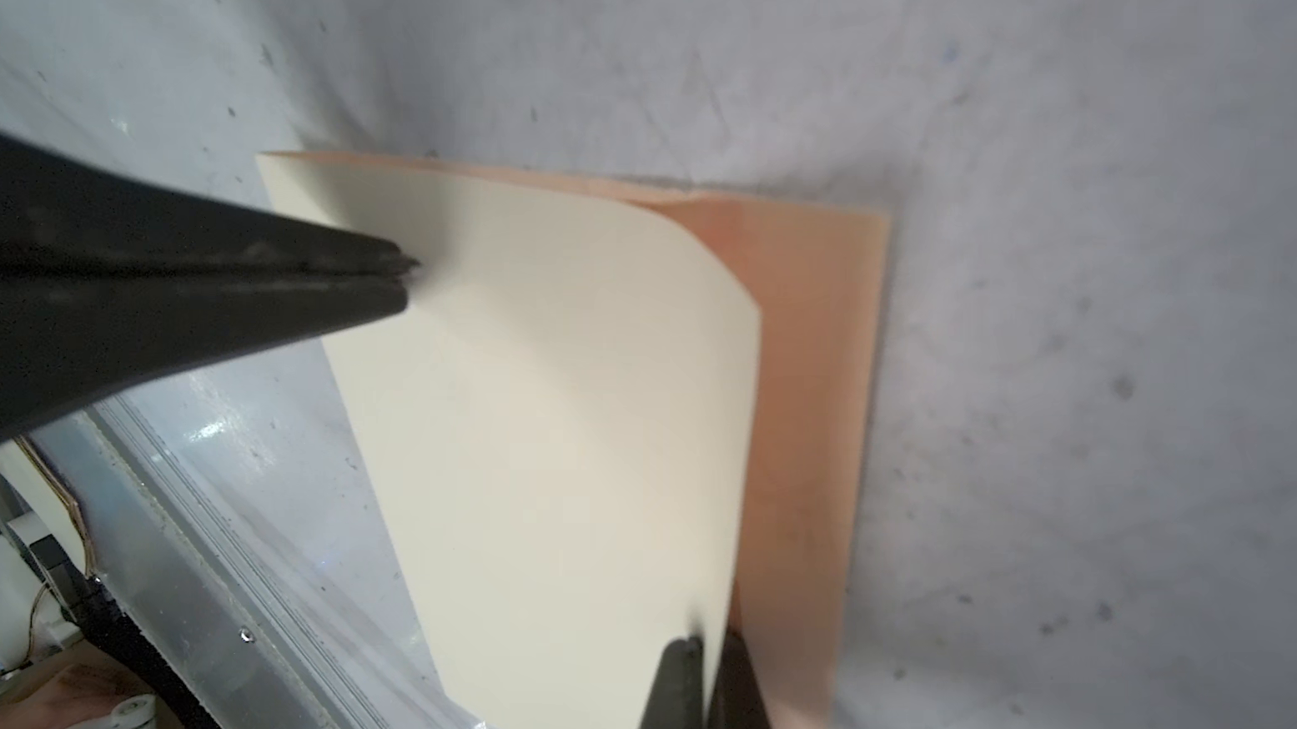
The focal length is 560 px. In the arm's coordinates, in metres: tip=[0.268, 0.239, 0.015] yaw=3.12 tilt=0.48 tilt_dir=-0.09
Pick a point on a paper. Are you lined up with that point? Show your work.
Paper: at (553, 395)
Spot straight below the gripper: (715, 662)
Offset right in the image ~ -0.028 m
Offset up in the image ~ 0.043 m
Image right, in the arm's axes = (cos(yaw), sin(yaw)) = (cos(3.12), sin(3.12)) = (-1.000, 0.022)
Image up, in the arm's axes = (-sin(yaw), cos(yaw)) = (-0.022, -1.000)
Move = offset right * image right + offset up * image up = -0.028 * (-1.000, 0.022) + 0.043 * (-0.022, -1.000) = (0.027, -0.044) m
New position = tip + move = (0.268, 0.239) + (0.027, -0.044) = (0.295, 0.195) m
Distance to move = sqrt(0.027**2 + (-0.044)**2) = 0.052 m
Lined up (within 0.02 m)? 0.052 >= 0.02, so no
